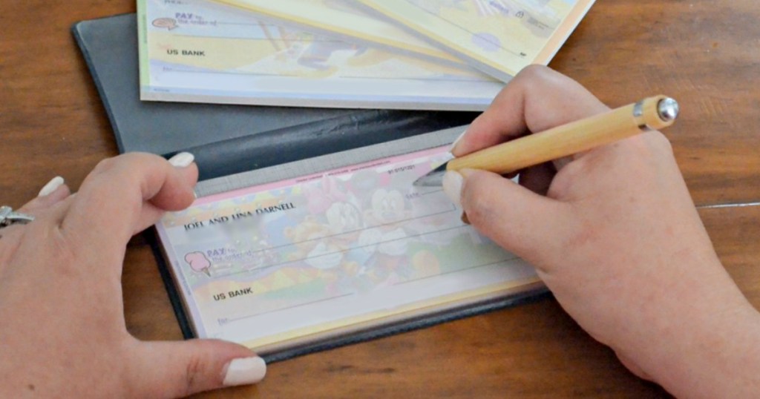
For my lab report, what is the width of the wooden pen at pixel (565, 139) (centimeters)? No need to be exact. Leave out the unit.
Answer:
1
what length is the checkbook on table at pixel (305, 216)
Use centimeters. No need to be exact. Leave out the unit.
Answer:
22
